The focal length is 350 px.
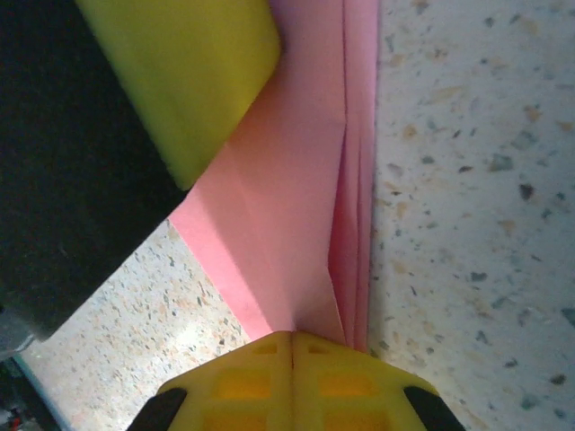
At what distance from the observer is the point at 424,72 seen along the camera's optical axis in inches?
2.33

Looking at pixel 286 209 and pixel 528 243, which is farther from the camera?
pixel 286 209

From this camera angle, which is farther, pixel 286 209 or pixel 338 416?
pixel 286 209

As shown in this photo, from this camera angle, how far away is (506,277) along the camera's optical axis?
5.9 cm

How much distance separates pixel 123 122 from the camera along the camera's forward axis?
0.048m

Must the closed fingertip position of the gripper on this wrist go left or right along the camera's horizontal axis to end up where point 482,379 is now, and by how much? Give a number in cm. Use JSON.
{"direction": "right", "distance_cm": 3.5}

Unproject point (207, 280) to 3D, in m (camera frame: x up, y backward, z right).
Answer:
(-0.020, -0.112, -0.026)

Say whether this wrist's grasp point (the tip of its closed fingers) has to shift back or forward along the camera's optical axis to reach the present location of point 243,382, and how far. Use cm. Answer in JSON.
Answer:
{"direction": "back", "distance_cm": 2.1}

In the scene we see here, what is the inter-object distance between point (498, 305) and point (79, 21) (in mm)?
75

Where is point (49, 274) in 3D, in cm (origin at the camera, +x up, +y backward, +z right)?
(-0.8, -5.2, -3.5)

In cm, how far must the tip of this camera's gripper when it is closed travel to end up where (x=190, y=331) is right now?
4.9

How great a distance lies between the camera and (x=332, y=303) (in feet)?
0.262

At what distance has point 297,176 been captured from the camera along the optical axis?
3.05 inches

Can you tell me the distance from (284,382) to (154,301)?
0.089 metres

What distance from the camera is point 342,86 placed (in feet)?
0.218

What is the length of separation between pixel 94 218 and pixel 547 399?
7.9 centimetres

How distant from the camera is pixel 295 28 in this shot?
6.7 centimetres

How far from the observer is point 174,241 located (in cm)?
11.9

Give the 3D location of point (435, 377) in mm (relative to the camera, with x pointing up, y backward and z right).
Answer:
(-32, -71, 30)

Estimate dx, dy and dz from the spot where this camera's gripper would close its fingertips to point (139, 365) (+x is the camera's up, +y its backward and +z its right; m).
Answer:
(-0.033, -0.068, -0.070)

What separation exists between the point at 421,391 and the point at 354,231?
0.104 feet

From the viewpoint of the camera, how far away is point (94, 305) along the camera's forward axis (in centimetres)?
17.8

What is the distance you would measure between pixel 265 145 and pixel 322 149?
15 millimetres

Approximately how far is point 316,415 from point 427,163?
46mm
